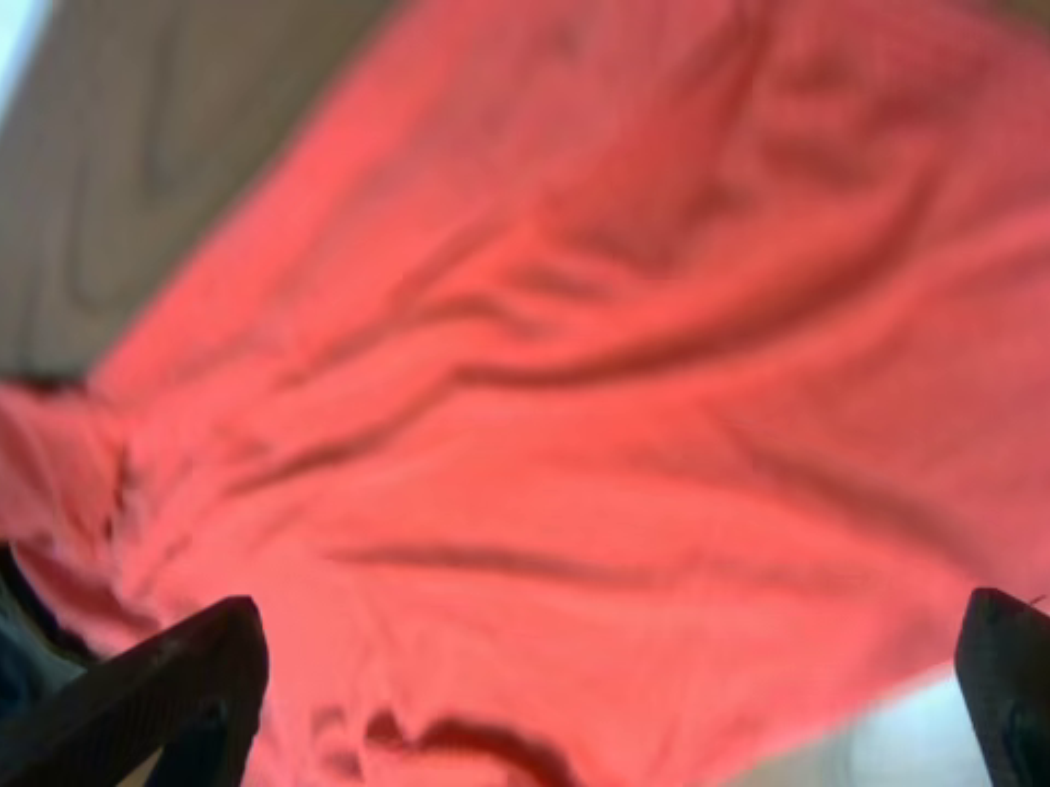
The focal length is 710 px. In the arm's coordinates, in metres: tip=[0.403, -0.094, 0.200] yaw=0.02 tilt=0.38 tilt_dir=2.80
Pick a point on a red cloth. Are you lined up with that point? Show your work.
Red cloth: pixel (731, 324)
Where the gripper would land: (792, 334)
Offset right in the image ~ -0.024 m
Offset up in the image ~ 0.001 m
Image right, in the arm's axes = (cos(yaw), sin(yaw)) = (cos(0.02), sin(0.02)) = (1.000, 0.020)
Image up, in the arm's axes = (-sin(yaw), cos(yaw)) = (-0.020, 1.000)
Move = offset right * image right + offset up * image up = -0.024 * (1.000, 0.020) + 0.001 * (-0.020, 1.000) = (-0.024, 0.001) m
Goal = tip + move = (0.403, -0.094) + (-0.024, 0.001) = (0.379, -0.093) m
Distance to move = sqrt((-0.024)**2 + 0.001**2) = 0.024 m
Lined up (within 0.02 m)? 0.024 >= 0.02, so no
